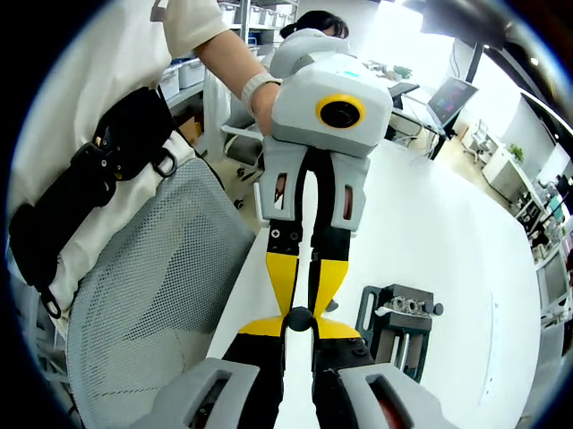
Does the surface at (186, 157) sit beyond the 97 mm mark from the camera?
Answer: yep
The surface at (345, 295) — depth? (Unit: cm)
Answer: about 26.1 cm
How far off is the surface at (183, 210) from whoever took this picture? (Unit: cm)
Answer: about 20.5 cm
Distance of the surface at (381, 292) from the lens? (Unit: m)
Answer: about 0.254 m
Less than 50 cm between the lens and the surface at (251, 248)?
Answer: yep
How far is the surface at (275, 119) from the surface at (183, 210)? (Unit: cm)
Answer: about 16.8 cm
